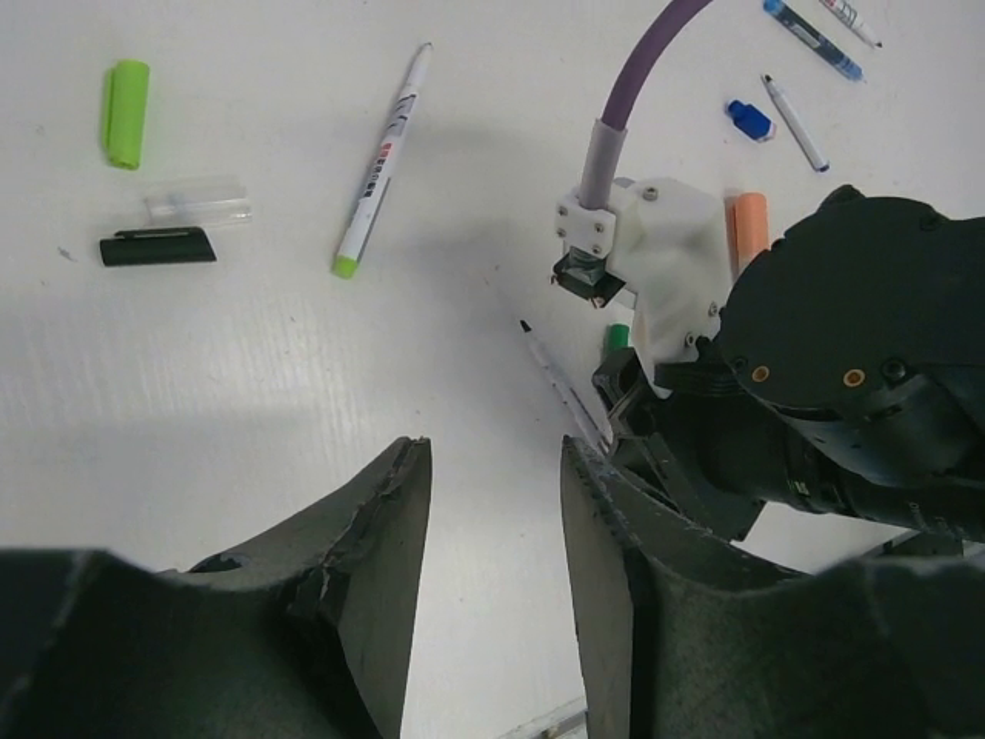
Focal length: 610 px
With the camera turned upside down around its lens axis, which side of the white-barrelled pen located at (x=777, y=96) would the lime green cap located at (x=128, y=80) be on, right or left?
right

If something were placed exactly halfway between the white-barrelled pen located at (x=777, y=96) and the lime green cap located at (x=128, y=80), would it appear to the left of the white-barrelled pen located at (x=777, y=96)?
yes

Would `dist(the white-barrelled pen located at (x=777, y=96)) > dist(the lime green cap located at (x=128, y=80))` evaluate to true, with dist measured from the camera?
yes

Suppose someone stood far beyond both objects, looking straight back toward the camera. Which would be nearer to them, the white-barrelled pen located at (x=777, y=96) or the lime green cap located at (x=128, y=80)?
the white-barrelled pen

